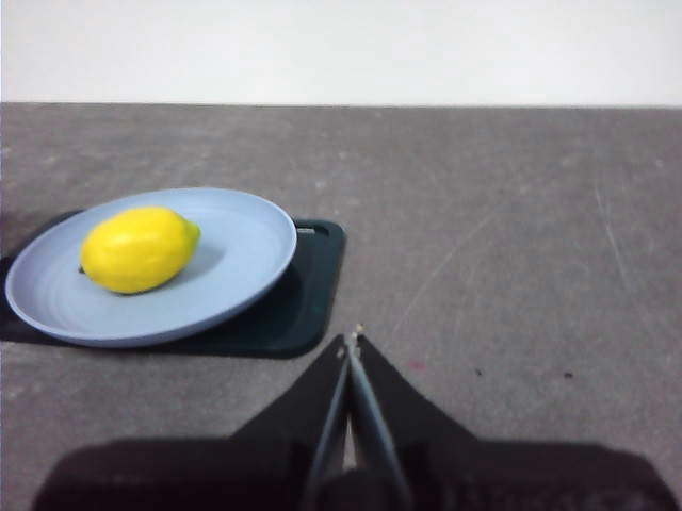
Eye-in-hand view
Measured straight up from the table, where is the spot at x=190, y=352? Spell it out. zero millimetres
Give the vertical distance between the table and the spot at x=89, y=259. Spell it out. forty-four millimetres
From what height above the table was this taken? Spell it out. two hundred twenty-five millimetres
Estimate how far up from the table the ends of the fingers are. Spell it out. one hundred thirty-one millimetres
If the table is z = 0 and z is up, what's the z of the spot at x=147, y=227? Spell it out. fifty-eight millimetres
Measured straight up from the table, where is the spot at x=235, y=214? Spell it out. seventeen millimetres
